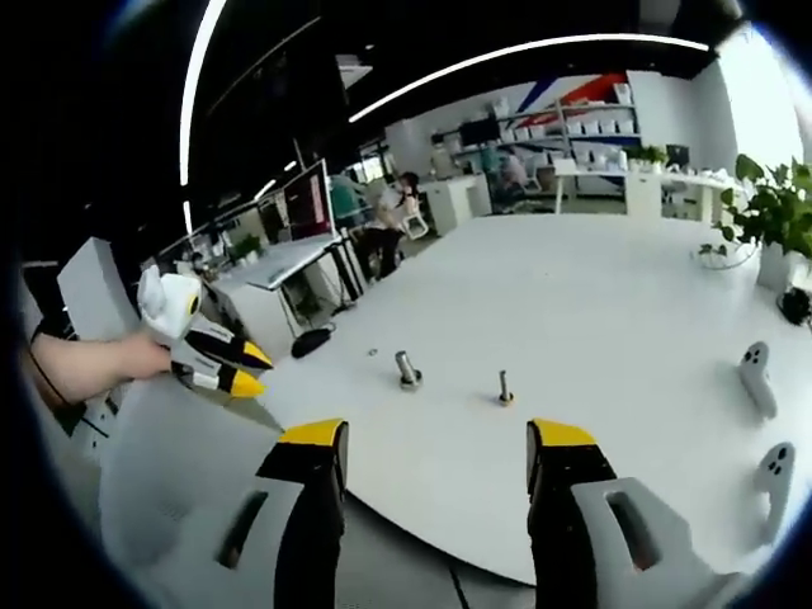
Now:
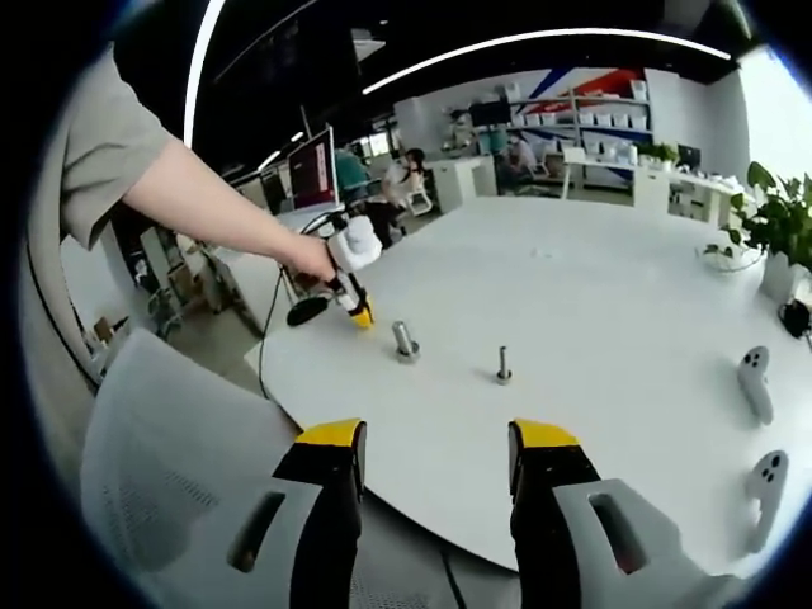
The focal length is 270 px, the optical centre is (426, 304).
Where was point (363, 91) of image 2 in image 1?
[350, 120]
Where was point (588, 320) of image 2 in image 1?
[586, 335]
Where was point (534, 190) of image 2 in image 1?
[528, 206]
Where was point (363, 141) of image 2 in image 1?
[357, 167]
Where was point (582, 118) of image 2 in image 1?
[570, 128]
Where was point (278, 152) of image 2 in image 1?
[273, 181]
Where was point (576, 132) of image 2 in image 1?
[565, 143]
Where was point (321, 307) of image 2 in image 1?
[324, 338]
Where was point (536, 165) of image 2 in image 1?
[527, 180]
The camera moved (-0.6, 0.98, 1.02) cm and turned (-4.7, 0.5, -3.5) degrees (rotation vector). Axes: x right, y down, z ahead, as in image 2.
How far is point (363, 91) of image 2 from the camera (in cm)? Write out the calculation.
Match in image 1: (350, 120)
Lens distortion: too large to triangulate
Estimated depth ≈ 401.7 cm
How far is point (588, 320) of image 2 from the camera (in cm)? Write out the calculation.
Match in image 1: (586, 335)
Lens distortion: too large to triangulate
Estimated depth ≈ 38.0 cm
